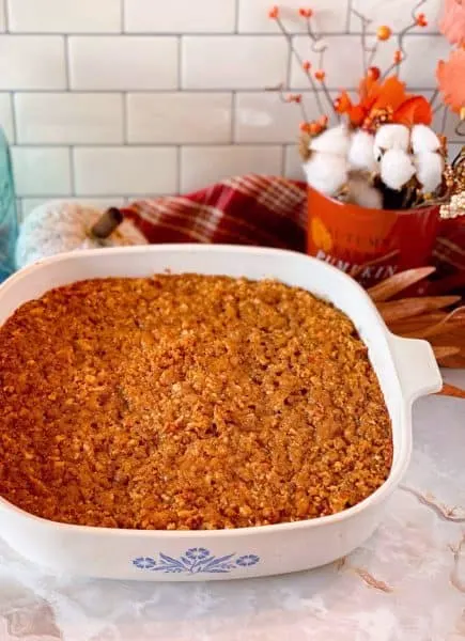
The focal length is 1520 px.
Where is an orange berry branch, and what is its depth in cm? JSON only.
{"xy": [304, 62], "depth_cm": 144.7}
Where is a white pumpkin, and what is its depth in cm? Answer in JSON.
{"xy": [70, 231], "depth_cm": 139.5}
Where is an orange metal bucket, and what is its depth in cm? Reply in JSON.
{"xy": [369, 237], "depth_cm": 134.6}
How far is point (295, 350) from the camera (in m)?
1.248
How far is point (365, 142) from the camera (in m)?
1.328
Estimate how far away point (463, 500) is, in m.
1.225
